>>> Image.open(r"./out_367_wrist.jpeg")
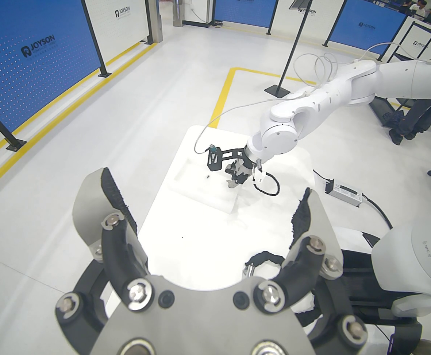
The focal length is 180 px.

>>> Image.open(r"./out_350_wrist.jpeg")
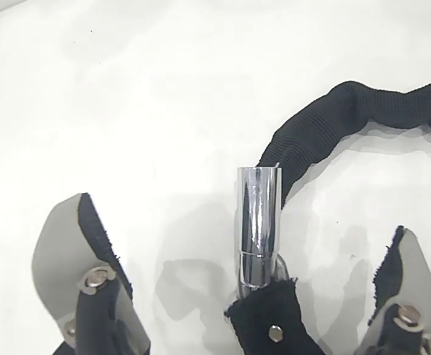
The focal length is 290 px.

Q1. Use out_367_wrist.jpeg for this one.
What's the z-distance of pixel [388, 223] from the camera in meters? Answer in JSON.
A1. {"answer_m": 1.39}

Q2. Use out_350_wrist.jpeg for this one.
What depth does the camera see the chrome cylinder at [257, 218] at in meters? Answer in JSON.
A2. {"answer_m": 0.12}

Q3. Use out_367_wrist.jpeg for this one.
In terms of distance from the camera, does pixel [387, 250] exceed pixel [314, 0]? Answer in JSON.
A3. {"answer": false}

